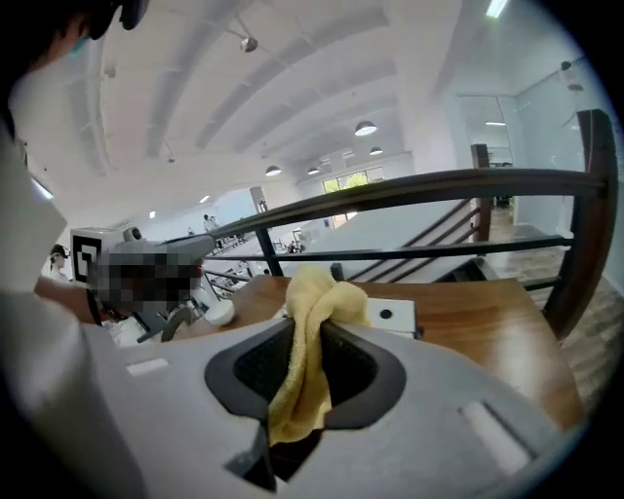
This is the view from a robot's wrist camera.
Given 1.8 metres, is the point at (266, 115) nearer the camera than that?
no
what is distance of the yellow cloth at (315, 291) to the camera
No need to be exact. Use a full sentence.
The distance from the camera to the yellow cloth at (315, 291) comes out to 0.1 metres.
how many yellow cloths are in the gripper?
just one
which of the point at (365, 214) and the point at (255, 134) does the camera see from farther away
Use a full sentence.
Between the point at (365, 214) and the point at (255, 134), the more distant from the lens is the point at (255, 134).
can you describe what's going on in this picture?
a gripper is holding a folded yellow cloth above a wooden surface beside a dark railing. behind it is a bright indoor space with a white ceiling and hanging lamps, and part of a person shows at the left. a few other people can be seen further back.
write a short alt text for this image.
a gripper pinching a yellow cloth over a wooden surface next to a railing in a bright white room.
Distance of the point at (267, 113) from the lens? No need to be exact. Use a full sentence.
The camera sees the point at (267, 113) at a depth of 3.0 metres.
